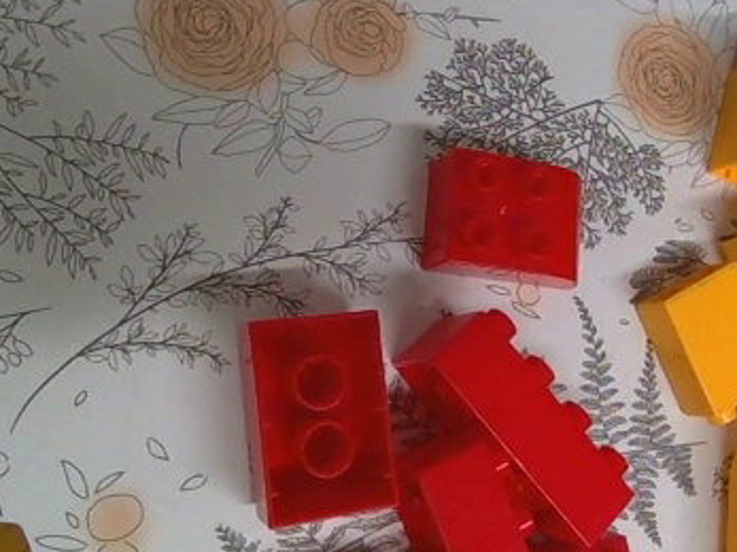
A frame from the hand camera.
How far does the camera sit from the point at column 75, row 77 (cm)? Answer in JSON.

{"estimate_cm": 21.5}

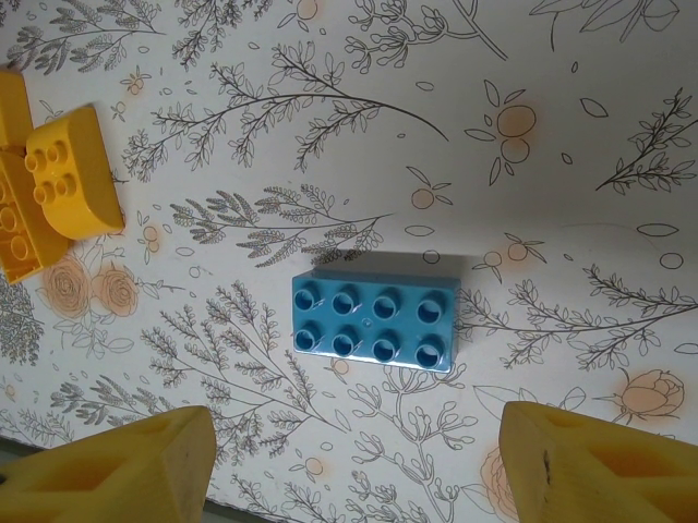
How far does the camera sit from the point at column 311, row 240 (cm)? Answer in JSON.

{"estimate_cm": 18.5}

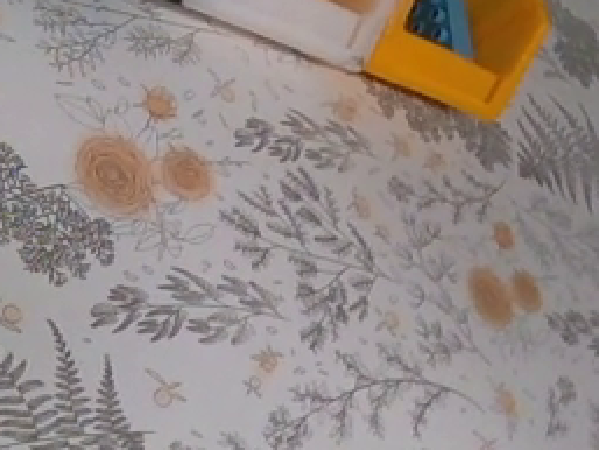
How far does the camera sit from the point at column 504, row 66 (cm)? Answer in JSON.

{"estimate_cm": 59.6}

